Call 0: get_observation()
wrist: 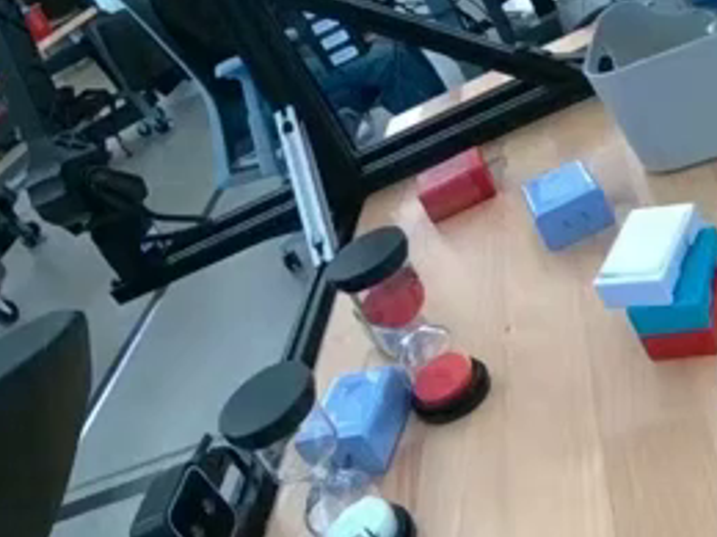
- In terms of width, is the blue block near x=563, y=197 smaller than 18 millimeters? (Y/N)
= N.
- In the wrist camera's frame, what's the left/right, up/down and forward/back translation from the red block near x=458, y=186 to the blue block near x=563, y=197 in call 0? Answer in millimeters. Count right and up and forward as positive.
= +50, -9, -123
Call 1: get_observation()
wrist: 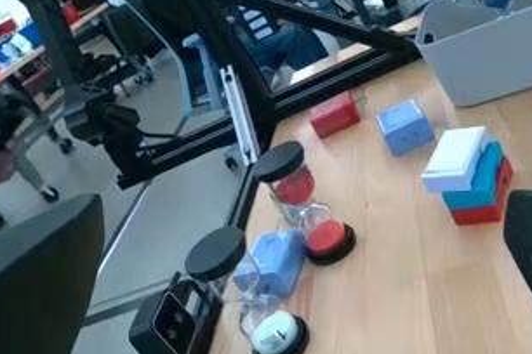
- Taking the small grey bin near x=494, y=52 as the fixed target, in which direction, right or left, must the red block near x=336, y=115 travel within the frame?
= right
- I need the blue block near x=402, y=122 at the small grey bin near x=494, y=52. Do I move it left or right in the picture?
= right
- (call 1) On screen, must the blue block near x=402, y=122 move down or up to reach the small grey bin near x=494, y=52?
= up
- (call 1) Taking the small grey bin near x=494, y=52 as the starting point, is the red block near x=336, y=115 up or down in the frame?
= down
